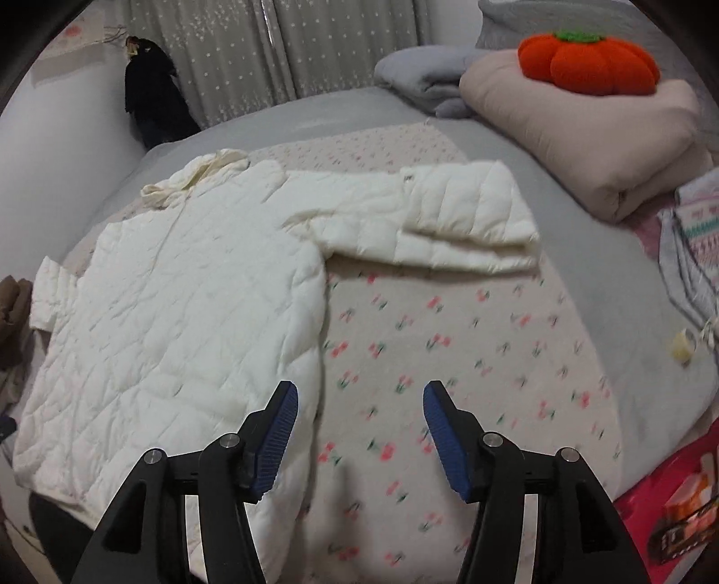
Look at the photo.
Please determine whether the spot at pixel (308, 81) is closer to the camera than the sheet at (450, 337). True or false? False.
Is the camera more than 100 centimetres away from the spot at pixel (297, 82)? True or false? True.
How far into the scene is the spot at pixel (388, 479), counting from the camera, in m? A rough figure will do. The depth is 0.16 metres.
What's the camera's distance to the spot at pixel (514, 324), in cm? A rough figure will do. The depth is 21 centimetres.
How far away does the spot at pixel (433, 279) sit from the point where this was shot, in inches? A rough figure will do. 10 inches.
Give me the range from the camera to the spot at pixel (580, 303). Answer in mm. Roughly 212 millimetres.
